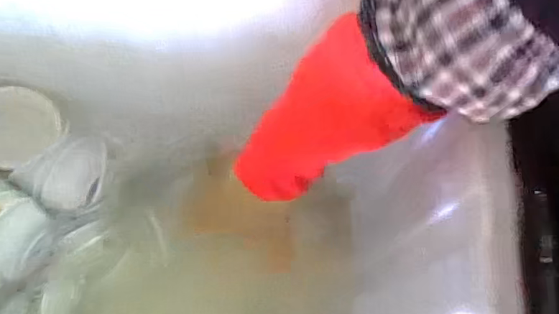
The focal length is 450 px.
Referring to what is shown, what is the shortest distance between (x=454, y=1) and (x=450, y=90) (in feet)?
0.16

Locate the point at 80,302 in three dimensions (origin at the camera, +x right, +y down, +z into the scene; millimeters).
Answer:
(-251, 184, 558)

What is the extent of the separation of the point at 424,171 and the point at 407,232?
65mm

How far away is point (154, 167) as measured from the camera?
24.94 inches

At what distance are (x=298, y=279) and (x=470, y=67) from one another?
1.409 ft

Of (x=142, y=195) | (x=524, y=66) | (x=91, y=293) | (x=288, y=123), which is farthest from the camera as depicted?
(x=142, y=195)

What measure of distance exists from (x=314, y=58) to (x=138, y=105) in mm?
361

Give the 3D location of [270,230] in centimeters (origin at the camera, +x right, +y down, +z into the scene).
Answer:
(-1.3, 10.3, 62.8)

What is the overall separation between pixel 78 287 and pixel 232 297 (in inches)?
7.74

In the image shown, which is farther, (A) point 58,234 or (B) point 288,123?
(A) point 58,234

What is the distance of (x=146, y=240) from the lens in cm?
60.8

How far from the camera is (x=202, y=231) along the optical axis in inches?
24.59

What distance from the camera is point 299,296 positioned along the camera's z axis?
59.1 cm

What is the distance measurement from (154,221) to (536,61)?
513mm

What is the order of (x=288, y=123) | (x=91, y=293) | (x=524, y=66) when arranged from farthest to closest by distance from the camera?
(x=91, y=293) > (x=288, y=123) > (x=524, y=66)

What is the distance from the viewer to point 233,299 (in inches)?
23.25

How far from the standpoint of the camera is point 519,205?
28.4 cm

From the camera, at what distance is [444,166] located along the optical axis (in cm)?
36.3

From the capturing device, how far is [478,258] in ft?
0.98

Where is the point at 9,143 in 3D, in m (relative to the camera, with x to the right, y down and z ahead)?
(-0.355, -0.018, 0.589)

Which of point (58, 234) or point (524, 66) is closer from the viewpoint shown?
point (524, 66)

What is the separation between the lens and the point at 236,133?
647 mm

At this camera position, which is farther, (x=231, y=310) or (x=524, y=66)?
(x=231, y=310)
